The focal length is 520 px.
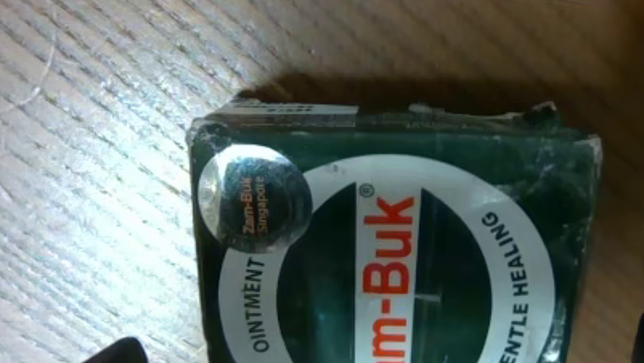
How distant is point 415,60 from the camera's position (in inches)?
3.77

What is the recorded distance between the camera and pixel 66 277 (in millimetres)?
119

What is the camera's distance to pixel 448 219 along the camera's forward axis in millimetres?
79

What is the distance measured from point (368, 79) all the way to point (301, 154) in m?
0.028

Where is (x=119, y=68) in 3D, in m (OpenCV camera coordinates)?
(-0.038, -0.021, 0.102)

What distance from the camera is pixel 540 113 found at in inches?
3.70

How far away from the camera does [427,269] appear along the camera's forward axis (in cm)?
8.2

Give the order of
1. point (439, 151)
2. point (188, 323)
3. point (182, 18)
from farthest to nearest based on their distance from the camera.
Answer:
point (188, 323) > point (182, 18) > point (439, 151)

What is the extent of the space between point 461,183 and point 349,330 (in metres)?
0.031

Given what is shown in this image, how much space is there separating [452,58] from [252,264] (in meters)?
0.051

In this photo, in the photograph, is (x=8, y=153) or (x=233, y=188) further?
(x=8, y=153)

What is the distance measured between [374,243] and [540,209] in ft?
0.085

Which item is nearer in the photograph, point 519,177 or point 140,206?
point 519,177

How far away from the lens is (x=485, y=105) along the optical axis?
9.7 centimetres

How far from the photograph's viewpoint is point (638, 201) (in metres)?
0.100

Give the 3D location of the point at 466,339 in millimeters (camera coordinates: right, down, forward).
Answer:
(24, 27, 85)

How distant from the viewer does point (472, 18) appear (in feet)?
0.303

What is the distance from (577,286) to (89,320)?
0.336 ft

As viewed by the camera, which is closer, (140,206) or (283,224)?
(283,224)

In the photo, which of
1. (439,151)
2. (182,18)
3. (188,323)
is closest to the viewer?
(439,151)

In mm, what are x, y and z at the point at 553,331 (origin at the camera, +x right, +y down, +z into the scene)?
(39, 25, 83)

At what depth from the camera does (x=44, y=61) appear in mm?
103
